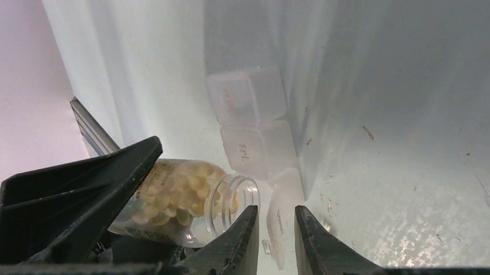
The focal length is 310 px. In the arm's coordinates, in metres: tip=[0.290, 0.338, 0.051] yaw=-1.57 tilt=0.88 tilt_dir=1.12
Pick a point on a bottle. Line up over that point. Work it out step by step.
Bottle: pixel (186, 204)
Spot straight below the gripper: (325, 183)
Offset right in the image ≈ -0.045 m
Offset up in the image ≈ -0.009 m
Image right, in the arm's axes = (cos(yaw), sin(yaw)) = (cos(-1.57), sin(-1.57)) = (0.001, -1.000)
Image up, in the arm's axes = (-sin(yaw), cos(yaw)) = (1.000, 0.001)
Move = offset right * image right + offset up * image up = -0.045 * (0.001, -1.000) + (-0.009) * (1.000, 0.001) = (-0.009, 0.045) m
Goal = tip + move = (0.290, 0.338) + (-0.009, 0.045) = (0.281, 0.383) m
Distance to move = sqrt((-0.009)^2 + 0.045^2) = 0.046 m
Lined up to begin with (within 0.02 m)? 0.046 >= 0.02, so no
